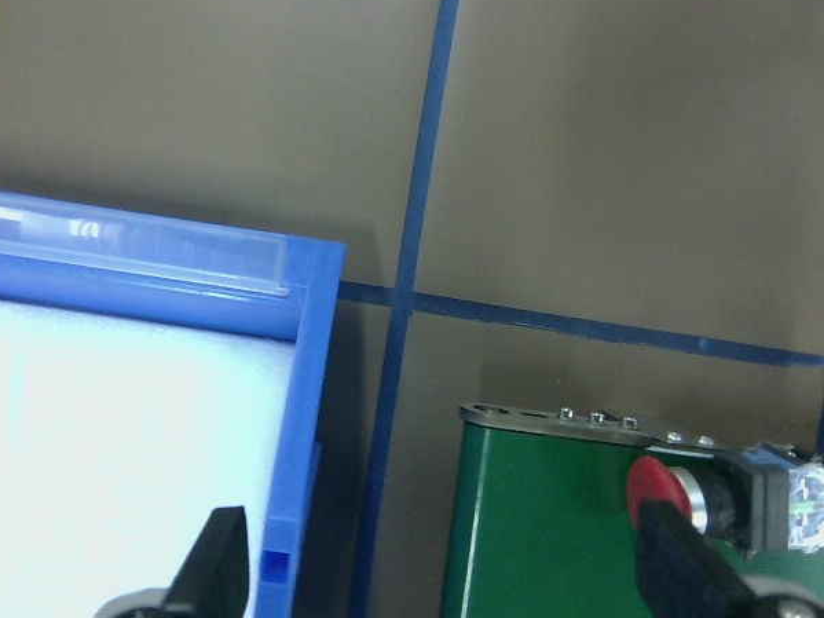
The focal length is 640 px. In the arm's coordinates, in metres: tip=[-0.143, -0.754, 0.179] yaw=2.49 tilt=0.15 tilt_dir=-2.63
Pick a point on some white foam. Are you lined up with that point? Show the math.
White foam: at (106, 431)
Spot straight below the gripper: (394, 405)
Gap right in the picture ≈ -0.141 m
Gap up in the picture ≈ -0.003 m
Picture right, in the arm's axes = (cos(yaw), sin(yaw)) = (cos(2.49), sin(2.49)) = (-0.795, 0.606)
Picture up, in the arm's axes = (-sin(yaw), cos(yaw)) = (-0.606, -0.795)
Move = gap right × picture right + gap up × picture up = -0.141 × (-0.795, 0.606) + (-0.003) × (-0.606, -0.795) = (0.114, -0.083) m
New position = tip + move = (-0.143, -0.754) + (0.114, -0.083) = (-0.029, -0.837) m
Length of the move = √(0.114² + (-0.083)²) = 0.141 m
Lined up (within 0.02 m)? 0.141 ≥ 0.02, so no
